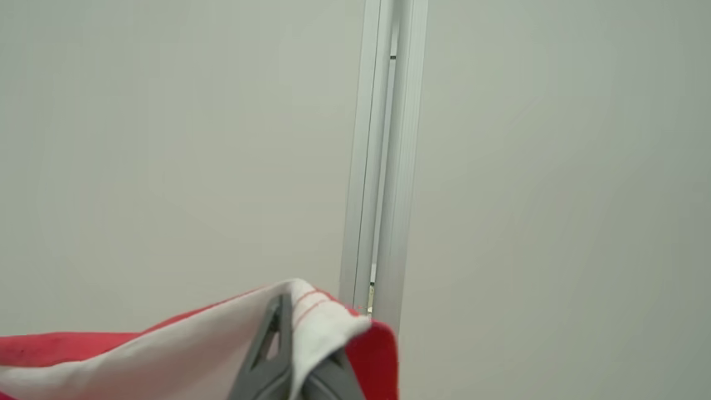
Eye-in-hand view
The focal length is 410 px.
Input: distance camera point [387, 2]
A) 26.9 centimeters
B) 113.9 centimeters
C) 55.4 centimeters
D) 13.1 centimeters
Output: C
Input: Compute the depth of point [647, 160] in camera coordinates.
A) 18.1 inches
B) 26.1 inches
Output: A
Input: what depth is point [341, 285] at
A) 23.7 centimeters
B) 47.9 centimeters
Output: B
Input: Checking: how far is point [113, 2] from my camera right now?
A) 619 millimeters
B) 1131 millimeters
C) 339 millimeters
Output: A
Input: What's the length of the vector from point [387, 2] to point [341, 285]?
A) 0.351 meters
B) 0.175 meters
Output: A
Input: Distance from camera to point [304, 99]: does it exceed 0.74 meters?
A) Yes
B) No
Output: B
